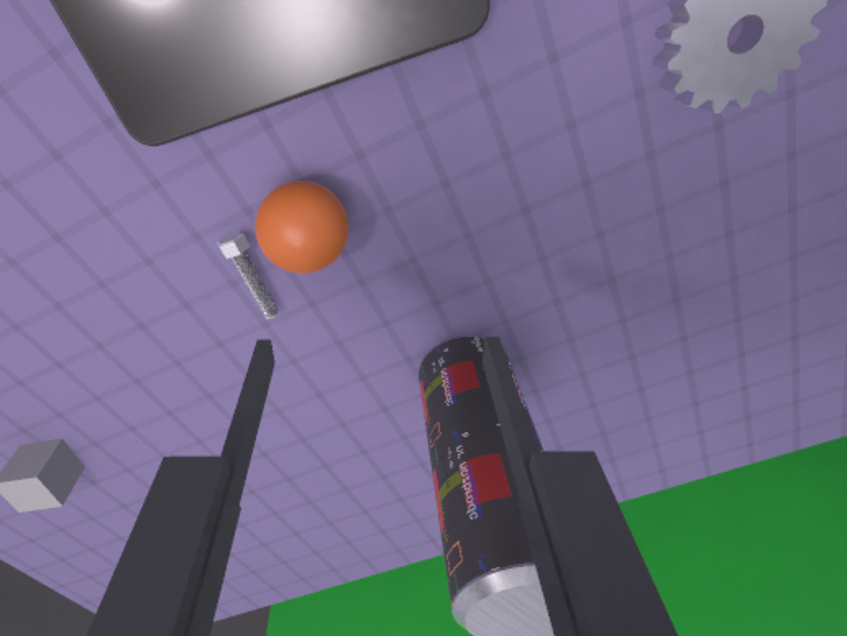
depth reading for the bolt: 23.5 cm
fingertips to the block: 25.3 cm
measured fingertip distance to the can: 7.8 cm
forward reach from fingertips to the ball: 5.3 cm
the gear along-axis offset from the jaw tips: 8.5 cm
